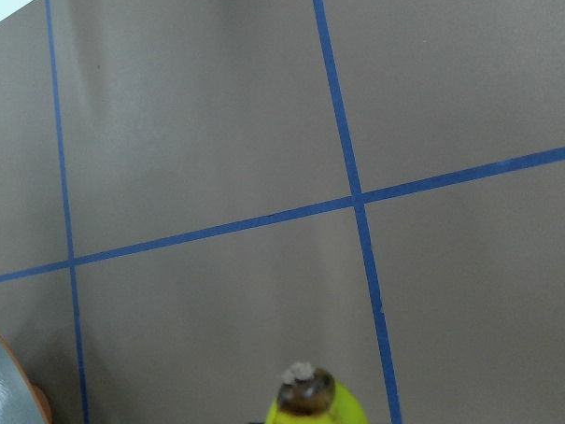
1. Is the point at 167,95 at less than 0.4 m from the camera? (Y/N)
N.
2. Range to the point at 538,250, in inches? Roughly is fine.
13 in.
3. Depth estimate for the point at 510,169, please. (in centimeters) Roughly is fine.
35 cm.
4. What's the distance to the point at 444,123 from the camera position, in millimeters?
374 mm.
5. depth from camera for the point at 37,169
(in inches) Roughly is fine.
24 in.
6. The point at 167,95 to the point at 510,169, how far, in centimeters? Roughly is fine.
38 cm.
